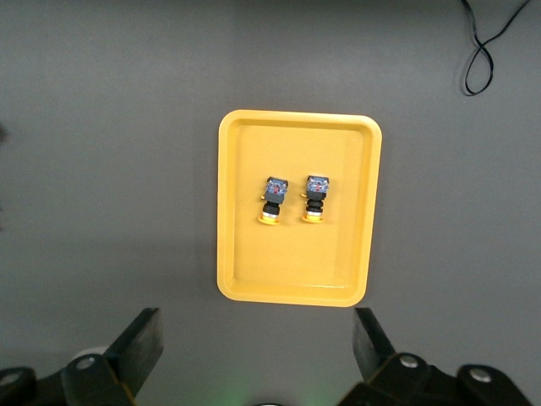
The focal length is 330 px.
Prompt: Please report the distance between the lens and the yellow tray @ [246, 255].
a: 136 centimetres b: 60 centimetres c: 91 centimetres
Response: b: 60 centimetres

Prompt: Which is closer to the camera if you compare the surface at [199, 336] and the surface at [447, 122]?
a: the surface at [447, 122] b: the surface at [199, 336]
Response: a: the surface at [447, 122]

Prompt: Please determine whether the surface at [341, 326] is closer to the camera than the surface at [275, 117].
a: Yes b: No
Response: b: No

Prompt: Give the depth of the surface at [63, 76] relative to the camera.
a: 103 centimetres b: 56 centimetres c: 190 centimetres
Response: b: 56 centimetres

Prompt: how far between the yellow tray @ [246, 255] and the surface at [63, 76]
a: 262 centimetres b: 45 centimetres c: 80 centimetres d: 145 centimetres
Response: b: 45 centimetres

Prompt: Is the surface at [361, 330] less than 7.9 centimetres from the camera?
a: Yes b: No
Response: b: No

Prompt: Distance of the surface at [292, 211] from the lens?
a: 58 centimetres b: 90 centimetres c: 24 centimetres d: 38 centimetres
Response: a: 58 centimetres

